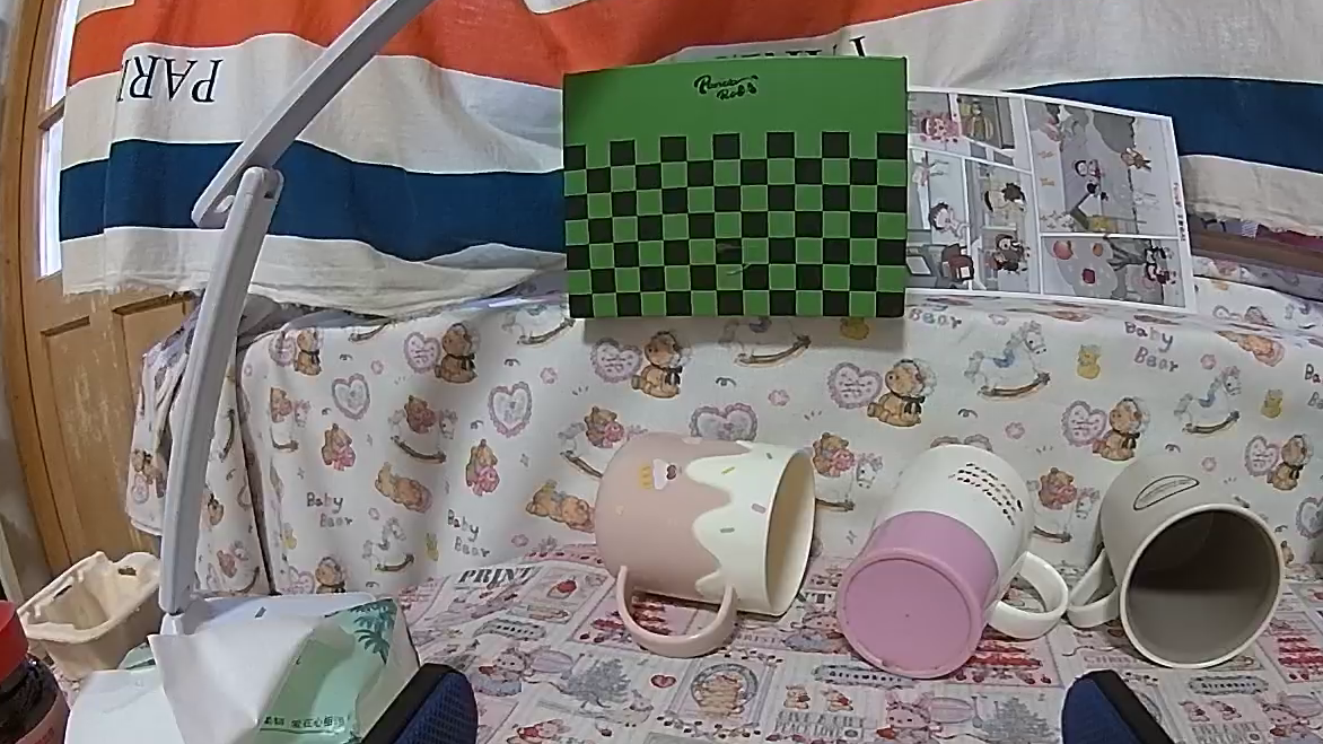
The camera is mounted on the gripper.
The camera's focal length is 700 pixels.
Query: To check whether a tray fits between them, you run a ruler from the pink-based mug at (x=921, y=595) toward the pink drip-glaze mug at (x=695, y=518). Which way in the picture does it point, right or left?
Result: left
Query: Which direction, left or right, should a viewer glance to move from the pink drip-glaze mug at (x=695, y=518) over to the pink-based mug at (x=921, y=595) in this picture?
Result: right
